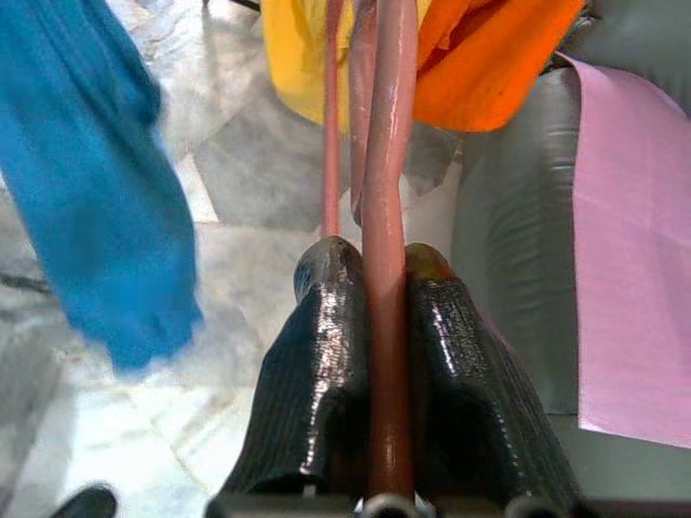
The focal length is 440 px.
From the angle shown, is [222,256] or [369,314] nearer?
[369,314]

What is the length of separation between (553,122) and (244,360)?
615mm

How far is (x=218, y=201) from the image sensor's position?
2.811ft

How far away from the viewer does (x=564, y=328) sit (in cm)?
50.6

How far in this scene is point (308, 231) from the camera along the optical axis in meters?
0.897

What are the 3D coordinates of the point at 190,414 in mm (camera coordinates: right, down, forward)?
(-246, 254, 702)

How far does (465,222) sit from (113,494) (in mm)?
721

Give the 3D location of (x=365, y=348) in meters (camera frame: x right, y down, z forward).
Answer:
(0.003, 0.013, 0.064)

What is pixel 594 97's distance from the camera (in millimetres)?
596

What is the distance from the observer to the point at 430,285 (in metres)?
0.073

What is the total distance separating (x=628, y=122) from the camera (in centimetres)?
61.3

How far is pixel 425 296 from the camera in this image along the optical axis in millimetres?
71

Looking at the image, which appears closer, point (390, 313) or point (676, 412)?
point (390, 313)

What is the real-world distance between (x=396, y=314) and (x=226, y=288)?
754 millimetres

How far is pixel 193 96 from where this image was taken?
929mm

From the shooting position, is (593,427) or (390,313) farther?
(593,427)

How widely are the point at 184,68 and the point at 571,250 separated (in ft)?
2.801

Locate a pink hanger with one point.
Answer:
(387, 161)
